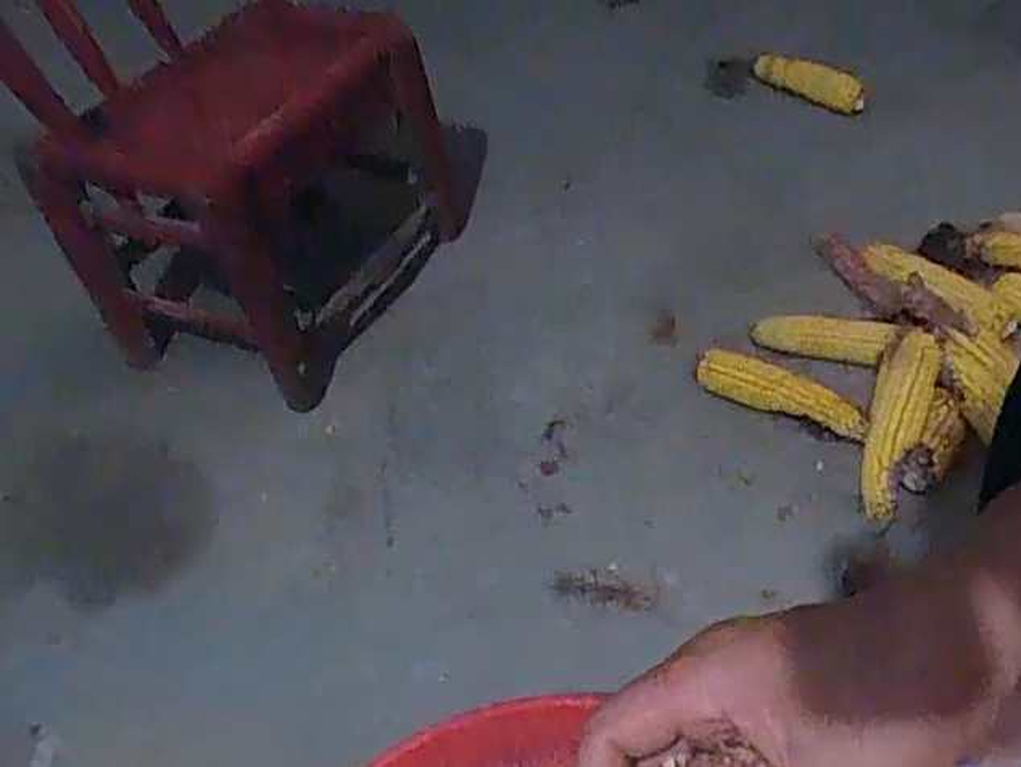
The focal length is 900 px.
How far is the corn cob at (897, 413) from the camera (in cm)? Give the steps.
Opposite edges: (920, 328), (873, 522)
Actual span ≈ 20.0 cm
Span in pixels = sqrt((920 - 873)^2 + (522 - 328)^2) = 200 px
Distance from the camera = focal length * actual span / span in pixels = 900 * 20.0 / 200 = 90.0 cm
